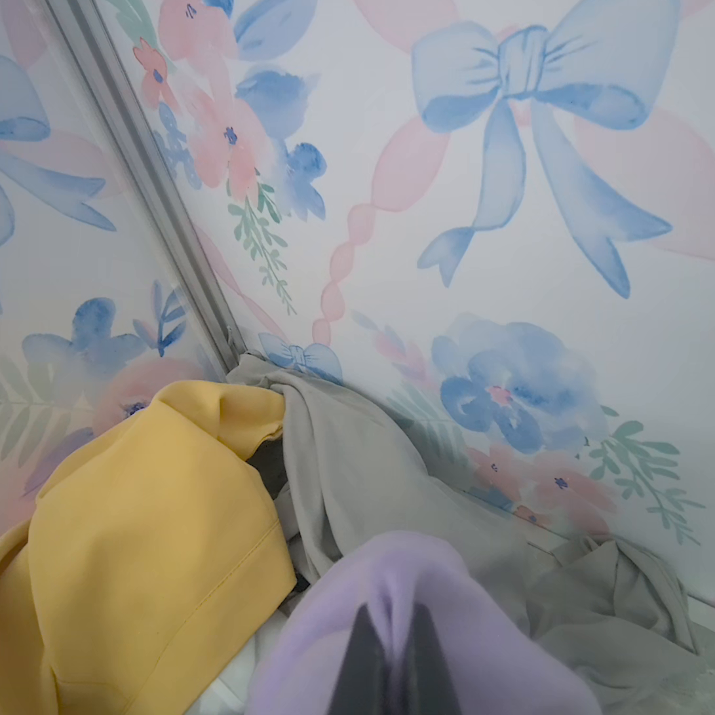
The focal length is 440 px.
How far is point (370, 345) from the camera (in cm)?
45.4
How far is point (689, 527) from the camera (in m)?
0.354
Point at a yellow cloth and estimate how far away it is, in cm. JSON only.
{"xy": [67, 649], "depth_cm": 28.5}
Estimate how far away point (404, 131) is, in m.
0.299
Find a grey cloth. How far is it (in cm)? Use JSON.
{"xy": [608, 617], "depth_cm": 34.1}
